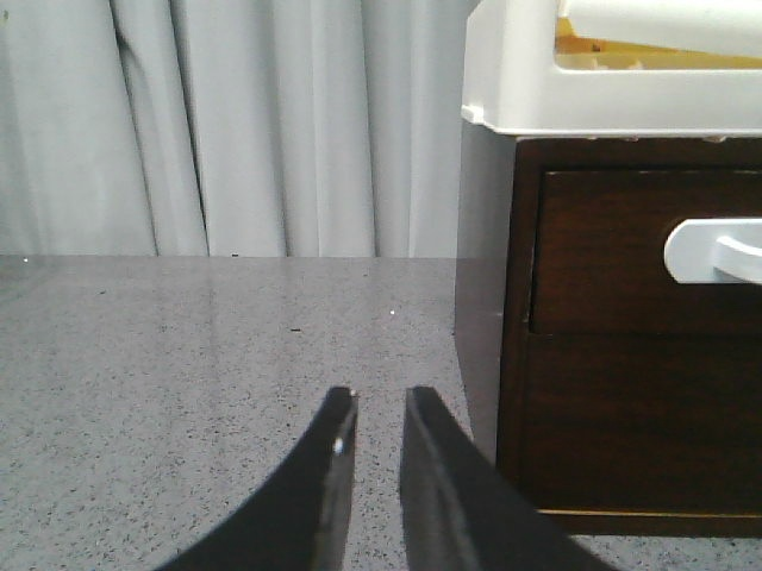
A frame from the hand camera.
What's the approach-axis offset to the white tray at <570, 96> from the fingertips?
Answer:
16.3 cm
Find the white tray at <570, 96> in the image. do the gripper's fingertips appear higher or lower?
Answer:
lower
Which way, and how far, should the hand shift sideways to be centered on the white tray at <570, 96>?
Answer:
right: 8.4 cm
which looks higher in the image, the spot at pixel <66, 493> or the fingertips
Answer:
the fingertips
